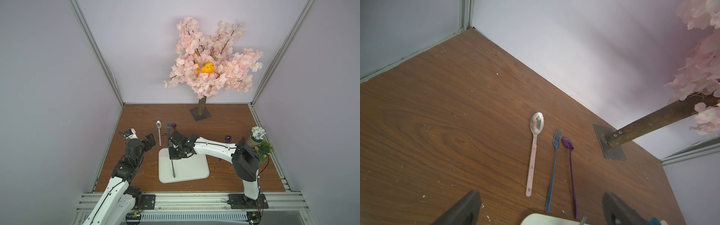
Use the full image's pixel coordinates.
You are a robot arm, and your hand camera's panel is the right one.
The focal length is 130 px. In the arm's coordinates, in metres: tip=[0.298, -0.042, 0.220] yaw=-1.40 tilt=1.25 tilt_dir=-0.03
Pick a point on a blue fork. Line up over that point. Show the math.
Blue fork: at (556, 143)
Going straight down, the gripper lands at: (481, 222)
Error right in the picture ≈ 0.165 m
Error up in the picture ≈ 0.194 m
Picture right, in the arm's axes = (cos(yaw), sin(yaw)) = (cos(-1.40), sin(-1.40)) = (0.170, -0.985)
Picture up, in the arm's axes = (-sin(yaw), cos(yaw)) = (0.985, 0.170)
Move = error right × picture right + error up × picture up = 0.165 × (0.170, -0.985) + 0.194 × (0.985, 0.170) = (0.219, -0.130) m
Target = tip + move = (0.298, -0.042) + (0.219, -0.130) = (0.517, -0.172) m
Length of the move = √(0.219² + (-0.130)²) = 0.255 m
Lined up before the move (within 0.02 m)? 0.255 ≥ 0.02, so no
